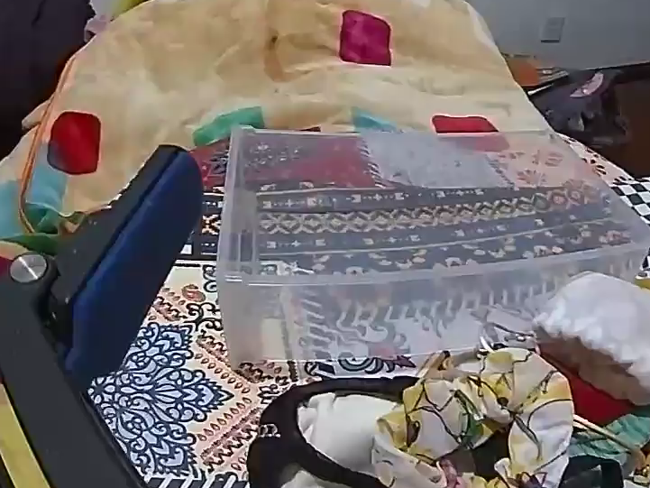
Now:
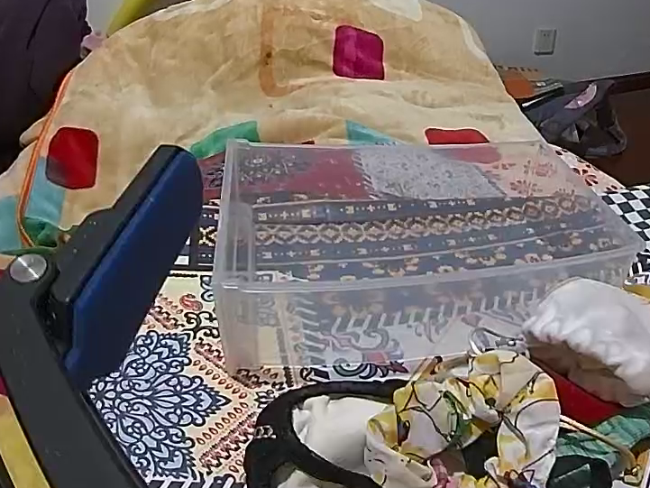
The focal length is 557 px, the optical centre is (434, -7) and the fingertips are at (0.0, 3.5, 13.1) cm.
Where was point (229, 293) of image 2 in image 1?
[232, 286]
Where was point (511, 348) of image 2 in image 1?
[522, 344]
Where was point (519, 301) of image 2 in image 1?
[528, 296]
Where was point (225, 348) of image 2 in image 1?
[228, 341]
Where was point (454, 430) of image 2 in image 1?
[465, 431]
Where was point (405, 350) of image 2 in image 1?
[412, 344]
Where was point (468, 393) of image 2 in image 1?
[479, 393]
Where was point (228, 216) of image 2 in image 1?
[232, 205]
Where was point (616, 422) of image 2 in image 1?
[627, 421]
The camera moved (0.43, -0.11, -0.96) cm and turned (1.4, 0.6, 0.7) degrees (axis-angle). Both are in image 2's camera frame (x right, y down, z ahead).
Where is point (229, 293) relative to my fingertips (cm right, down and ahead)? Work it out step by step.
Match in image 1: (232, 286)
Lens distortion: too large to triangulate
Estimated depth ≈ 23.3 cm
Right of the camera ≈ -10.2 cm
Down from the camera ≈ 14.9 cm
From the fingertips = (right, down, depth) - fingertips = (-10.2, 14.9, 23.3) - (0.0, 3.5, 13.1) = (-10.2, 11.4, 10.2) cm
If I closed now, would that point be between the fingertips? no
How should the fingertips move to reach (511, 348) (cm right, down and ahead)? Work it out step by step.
Match in image 1: (522, 344)
Lens distortion: too large to triangulate
Estimated depth ≈ 29.8 cm
Right of the camera ≈ 4.9 cm
Down from the camera ≈ 22.5 cm
From the fingertips = (right, down, depth) - fingertips = (4.9, 22.5, 29.8) - (0.0, 3.5, 13.1) = (4.9, 19.0, 16.7) cm
If I closed now, would that point be between the fingertips? no
